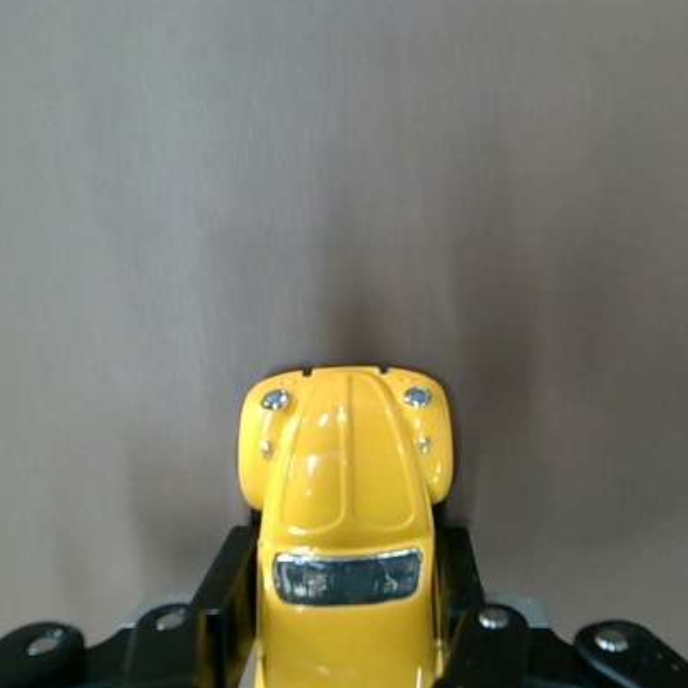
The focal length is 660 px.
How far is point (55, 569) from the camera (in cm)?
15.9
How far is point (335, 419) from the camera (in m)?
0.132
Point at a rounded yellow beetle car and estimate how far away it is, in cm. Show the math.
Pixel: (344, 453)
Endpoints: (260, 540), (432, 540)
Size in pixels = 432 - 260 = 172 px
Real size: about 3.4 cm
Depth = focal length * real size / size in pixels = 660 * 3.4 / 172 = 13.0 cm
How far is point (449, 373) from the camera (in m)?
0.158
